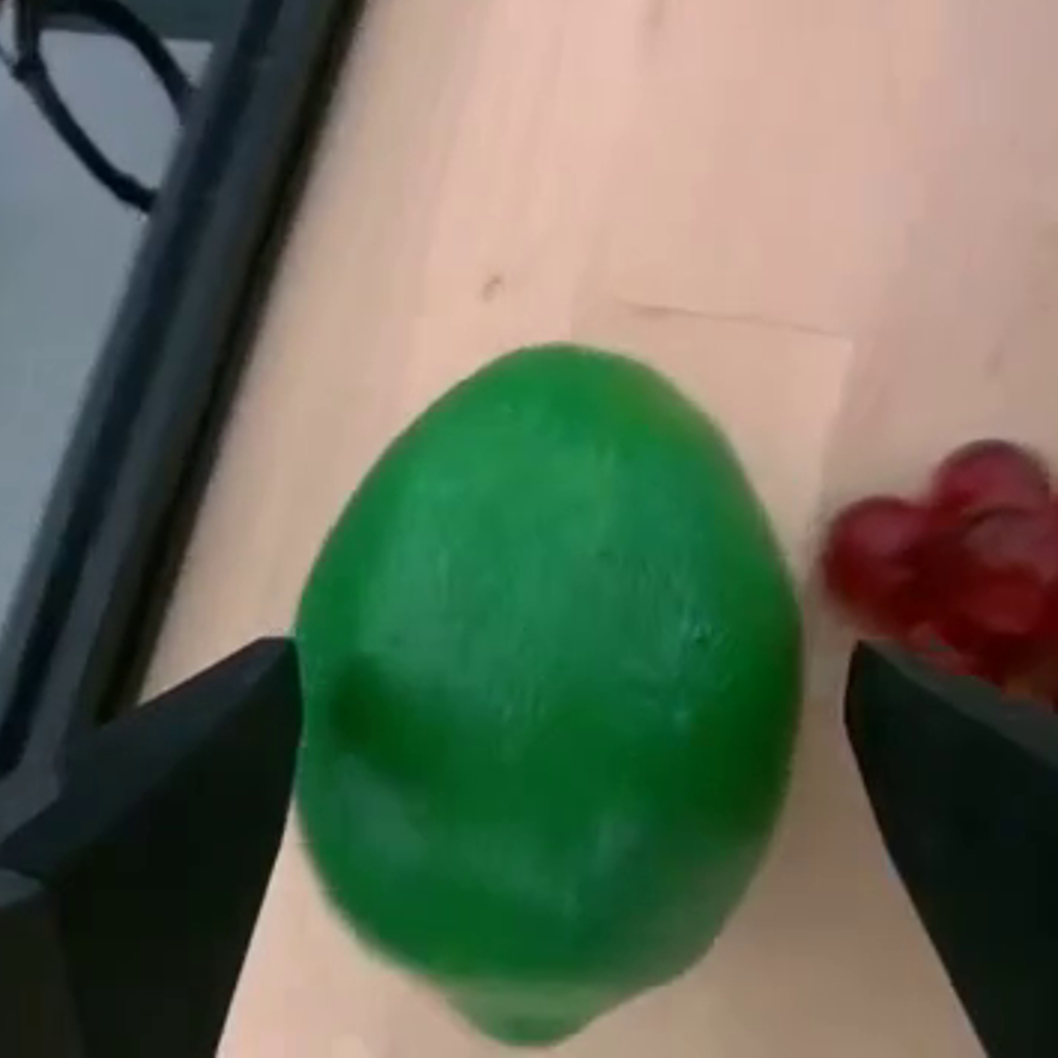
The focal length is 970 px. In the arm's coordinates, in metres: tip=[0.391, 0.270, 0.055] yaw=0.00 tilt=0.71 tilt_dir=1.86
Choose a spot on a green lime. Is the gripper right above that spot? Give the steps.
Green lime: pixel (548, 670)
Where the gripper would land: (572, 698)
Gap right in the image ≈ 0.000 m
Gap up in the image ≈ 0.000 m
Image right, in the arm's axes = (cos(yaw), sin(yaw)) = (cos(0.00), sin(0.00)) = (1.000, 0.000)
Image up, in the arm's axes = (-sin(yaw), cos(yaw)) = (0.000, 1.000)
Move = gap right · image right + gap up · image up = 0.000 · (1.000, 0.000) + 0.000 · (0.000, 1.000) = (0.000, 0.000) m
Goal = tip + move = (0.391, 0.270) + (0.000, 0.000) = (0.391, 0.270) m
Length of the move = √(0.000² + 0.000²) = 0.000 m
Lined up (within 0.02 m)? 0.000 < 0.02, so yes
